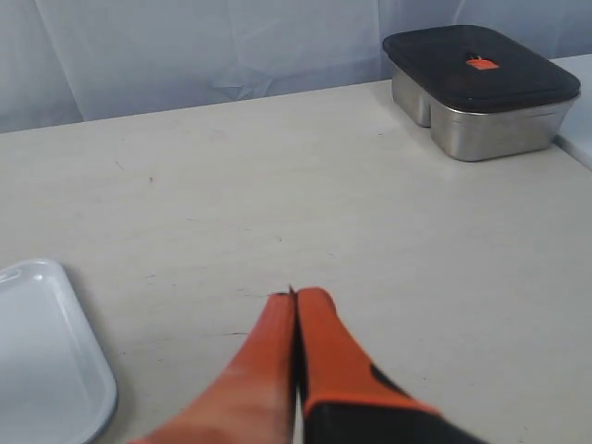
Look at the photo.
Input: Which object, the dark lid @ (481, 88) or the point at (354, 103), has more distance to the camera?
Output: the point at (354, 103)
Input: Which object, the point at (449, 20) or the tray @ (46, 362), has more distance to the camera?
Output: the point at (449, 20)
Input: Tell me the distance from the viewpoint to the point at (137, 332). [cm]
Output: 33 centimetres
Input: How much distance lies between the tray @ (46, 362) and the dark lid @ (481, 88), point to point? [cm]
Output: 45 centimetres
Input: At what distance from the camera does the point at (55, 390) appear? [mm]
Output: 295 millimetres
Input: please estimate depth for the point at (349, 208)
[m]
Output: 0.43 metres
